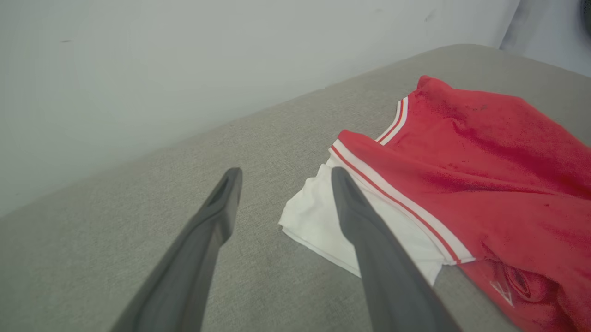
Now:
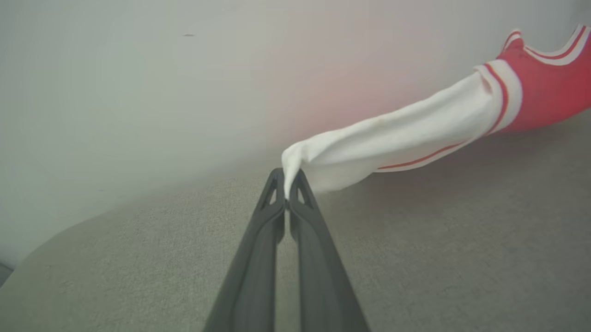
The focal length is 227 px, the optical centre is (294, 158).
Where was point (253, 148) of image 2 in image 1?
[134, 125]
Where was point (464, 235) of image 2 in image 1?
[265, 159]
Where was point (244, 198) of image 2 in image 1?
[115, 166]
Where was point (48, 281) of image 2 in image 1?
out of view
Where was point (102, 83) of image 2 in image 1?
out of view
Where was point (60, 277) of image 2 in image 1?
out of view
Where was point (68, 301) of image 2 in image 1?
out of view
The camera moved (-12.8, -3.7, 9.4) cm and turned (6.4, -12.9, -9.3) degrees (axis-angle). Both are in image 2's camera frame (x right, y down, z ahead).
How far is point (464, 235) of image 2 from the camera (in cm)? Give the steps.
Match in image 1: (265, 159)
Lens distortion: small
With the camera's turn undone = (265, 159) rotated by (-6.4, 12.9, 9.3) degrees = (314, 184)
Parallax in x = 314 − 464 = -150 px
Pixels from centre = 314 − 294 = 20 px
Depth = (focal length × move right − pixels from centre × move ahead) ÷ parallax = (227 × (-12.8) − 20 × 9.4) ÷ (-150) = (-2905.6 − 188) ÷ (-150) = -3093.6 ÷ (-150) = 20.6 cm
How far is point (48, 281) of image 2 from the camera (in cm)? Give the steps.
Match in image 1: out of view, so can't triangulate
Estimated depth ≈ 24.5 cm
